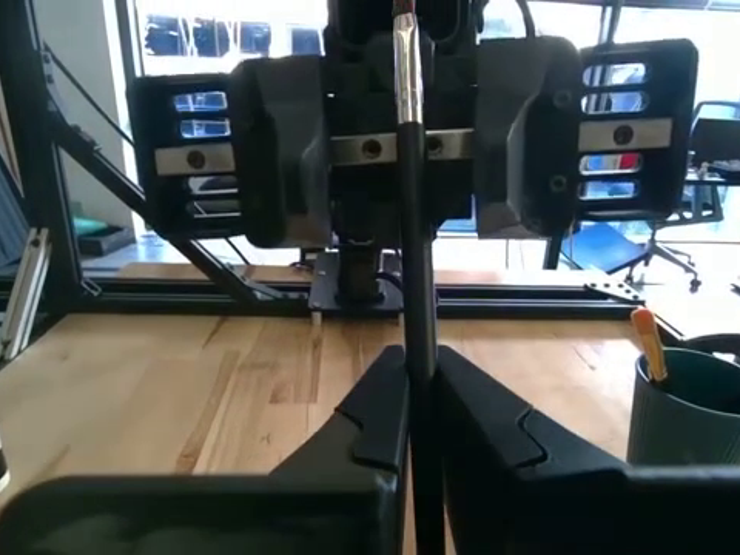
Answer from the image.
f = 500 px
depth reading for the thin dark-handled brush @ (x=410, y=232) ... 98 mm.
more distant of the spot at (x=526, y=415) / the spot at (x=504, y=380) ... The spot at (x=504, y=380).
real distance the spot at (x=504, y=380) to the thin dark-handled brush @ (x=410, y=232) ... 447 mm.
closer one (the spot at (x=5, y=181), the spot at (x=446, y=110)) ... The spot at (x=446, y=110).
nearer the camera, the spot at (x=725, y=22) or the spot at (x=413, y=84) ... The spot at (x=413, y=84).
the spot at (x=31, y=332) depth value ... 566 mm.
